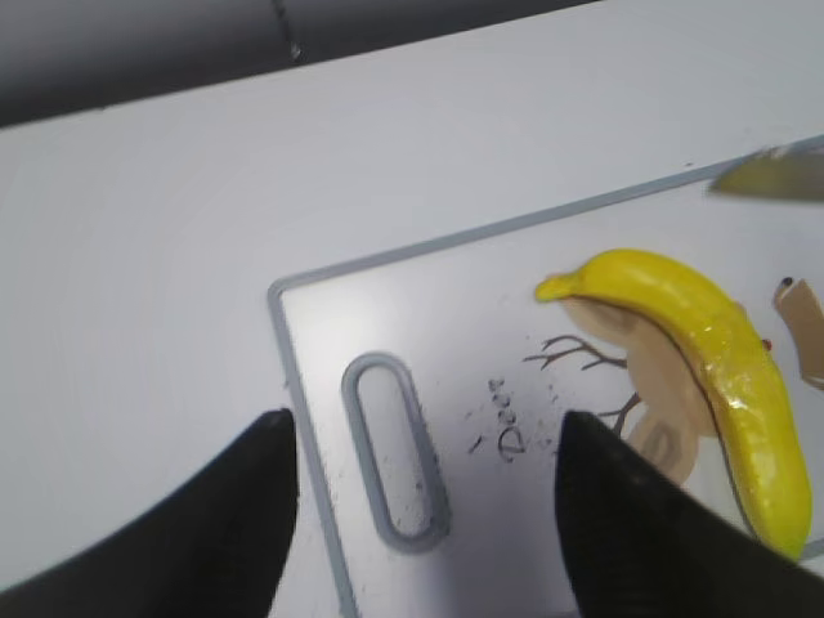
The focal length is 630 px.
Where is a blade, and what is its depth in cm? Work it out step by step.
Pixel: (770, 174)
Edge pixels: (766, 197), (768, 152)
Span in pixels = √((768 - 766)² + (197 - 152)²) = 45 px
Actual span ≈ 2.7 cm
Distance from the camera = focal length × actual span / span in pixels = 630 × 2.7 / 45 = 37.8 cm
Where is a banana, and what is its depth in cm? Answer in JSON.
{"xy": [730, 363], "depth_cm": 32.2}
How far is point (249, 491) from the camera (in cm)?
8.9
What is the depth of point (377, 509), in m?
0.34
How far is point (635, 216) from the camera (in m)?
0.37
